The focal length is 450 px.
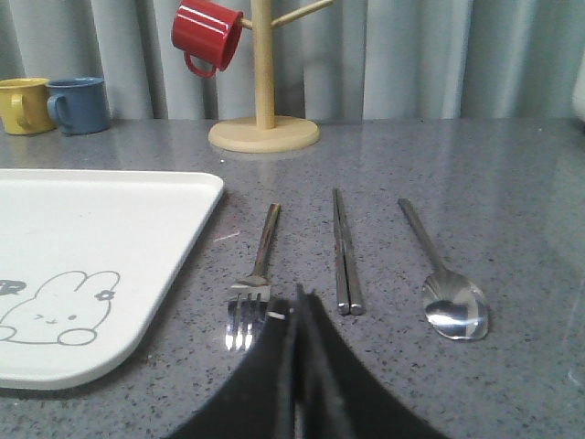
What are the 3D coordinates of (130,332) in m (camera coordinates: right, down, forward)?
(-0.087, 0.067, 0.247)

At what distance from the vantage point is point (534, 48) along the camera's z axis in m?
0.64

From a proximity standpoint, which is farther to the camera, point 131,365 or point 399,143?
point 399,143

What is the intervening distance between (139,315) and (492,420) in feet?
0.61

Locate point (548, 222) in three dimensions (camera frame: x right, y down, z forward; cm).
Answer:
(20.7, 1.1, 36.2)

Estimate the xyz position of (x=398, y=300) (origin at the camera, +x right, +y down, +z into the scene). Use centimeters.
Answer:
(6.6, 5.5, 27.3)

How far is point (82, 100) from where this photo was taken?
24.27 inches

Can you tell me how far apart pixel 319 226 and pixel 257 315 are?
0.405 ft

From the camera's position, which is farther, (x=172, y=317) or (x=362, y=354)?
(x=172, y=317)

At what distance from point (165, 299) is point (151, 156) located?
297 mm

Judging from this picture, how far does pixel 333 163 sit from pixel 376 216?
141mm

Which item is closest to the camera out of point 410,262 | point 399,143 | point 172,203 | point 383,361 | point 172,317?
point 383,361

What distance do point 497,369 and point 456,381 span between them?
24 millimetres

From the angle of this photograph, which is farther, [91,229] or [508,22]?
[508,22]

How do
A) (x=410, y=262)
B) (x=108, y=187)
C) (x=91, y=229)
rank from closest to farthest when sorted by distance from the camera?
1. (x=410, y=262)
2. (x=91, y=229)
3. (x=108, y=187)

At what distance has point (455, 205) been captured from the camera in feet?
1.30

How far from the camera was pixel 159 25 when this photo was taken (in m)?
0.65

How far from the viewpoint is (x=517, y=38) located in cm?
62.6

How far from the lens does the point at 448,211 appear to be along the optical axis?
1.262 feet

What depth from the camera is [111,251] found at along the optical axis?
327 millimetres

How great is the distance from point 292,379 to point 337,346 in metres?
0.01

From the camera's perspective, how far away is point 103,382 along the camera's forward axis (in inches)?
8.57

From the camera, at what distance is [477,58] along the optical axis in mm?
653
